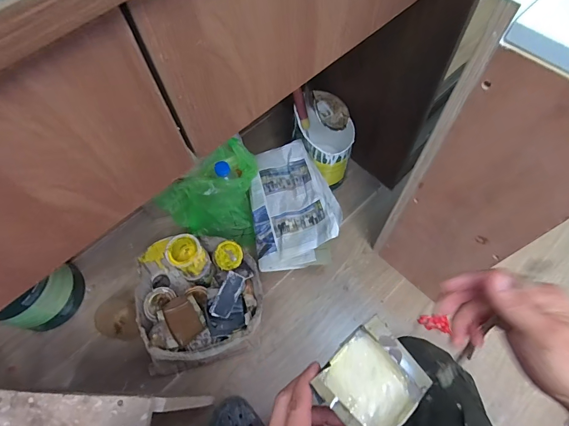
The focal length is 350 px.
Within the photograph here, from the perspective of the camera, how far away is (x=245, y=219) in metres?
0.797

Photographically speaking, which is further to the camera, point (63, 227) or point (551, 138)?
point (551, 138)

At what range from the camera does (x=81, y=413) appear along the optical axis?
0.446 metres

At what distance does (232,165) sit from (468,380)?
1.957 ft

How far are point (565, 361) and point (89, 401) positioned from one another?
1.698ft

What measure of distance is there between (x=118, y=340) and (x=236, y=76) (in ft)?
2.275

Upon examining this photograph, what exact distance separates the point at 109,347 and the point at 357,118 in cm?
75.0

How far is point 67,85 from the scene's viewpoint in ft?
0.606

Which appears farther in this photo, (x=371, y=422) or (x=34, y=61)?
(x=371, y=422)

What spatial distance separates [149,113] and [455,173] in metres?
0.409

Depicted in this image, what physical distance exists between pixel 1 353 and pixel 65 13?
895 millimetres

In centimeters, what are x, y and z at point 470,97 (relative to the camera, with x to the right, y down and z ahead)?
(20.7, -12.9, 39.0)

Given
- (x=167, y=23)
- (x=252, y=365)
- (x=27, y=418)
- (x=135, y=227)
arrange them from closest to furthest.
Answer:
(x=167, y=23)
(x=27, y=418)
(x=252, y=365)
(x=135, y=227)

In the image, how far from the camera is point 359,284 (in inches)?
32.02

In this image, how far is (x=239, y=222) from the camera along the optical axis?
79.3 centimetres

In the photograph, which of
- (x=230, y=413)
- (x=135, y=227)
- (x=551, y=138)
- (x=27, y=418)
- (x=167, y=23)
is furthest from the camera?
(x=135, y=227)

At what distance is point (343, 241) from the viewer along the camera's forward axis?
847 mm

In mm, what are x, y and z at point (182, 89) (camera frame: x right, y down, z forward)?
(-70, -85, 239)

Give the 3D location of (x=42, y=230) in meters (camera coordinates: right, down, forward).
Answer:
(-0.164, 0.012, 0.238)

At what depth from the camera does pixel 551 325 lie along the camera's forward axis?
267 millimetres

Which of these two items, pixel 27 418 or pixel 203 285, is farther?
pixel 203 285

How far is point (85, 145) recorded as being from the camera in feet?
0.704

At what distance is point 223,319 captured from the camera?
0.699 metres
